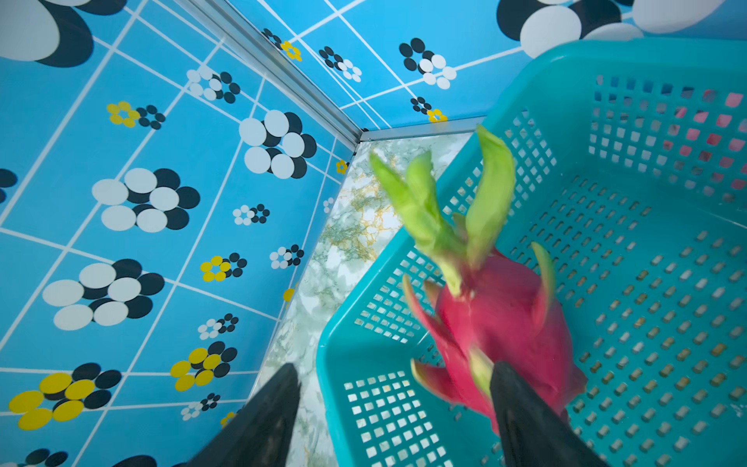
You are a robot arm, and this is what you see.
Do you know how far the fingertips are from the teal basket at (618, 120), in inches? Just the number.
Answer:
10.1
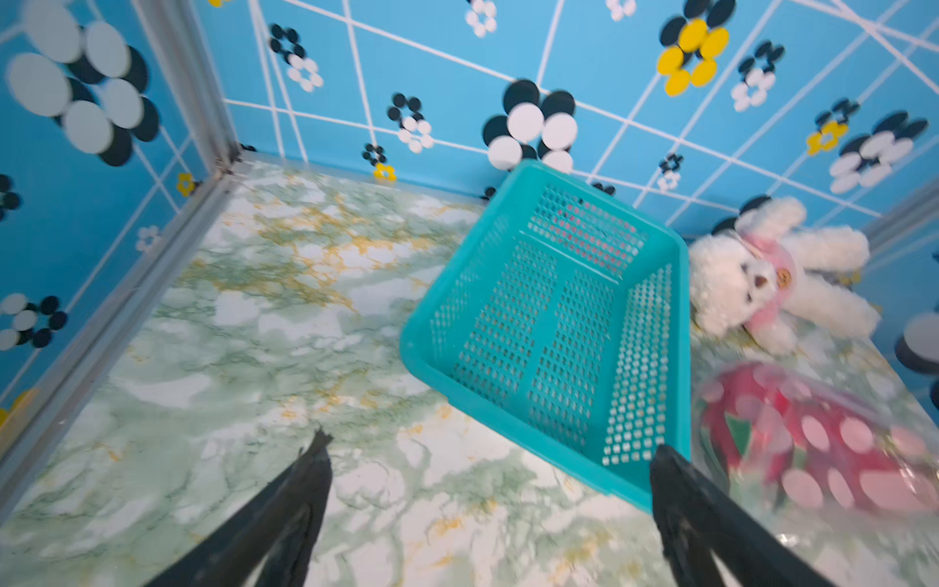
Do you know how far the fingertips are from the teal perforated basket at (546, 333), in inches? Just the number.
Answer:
14.2
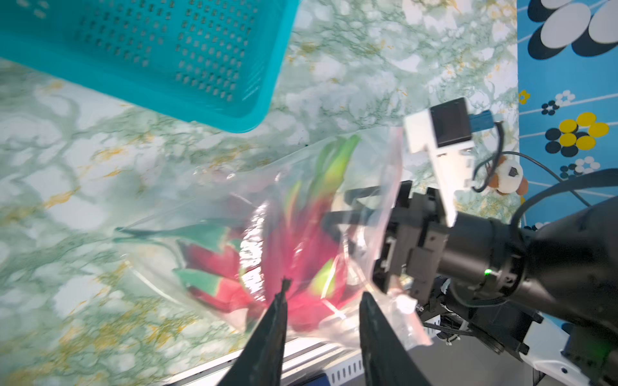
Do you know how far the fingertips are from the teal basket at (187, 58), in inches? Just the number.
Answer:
12.6
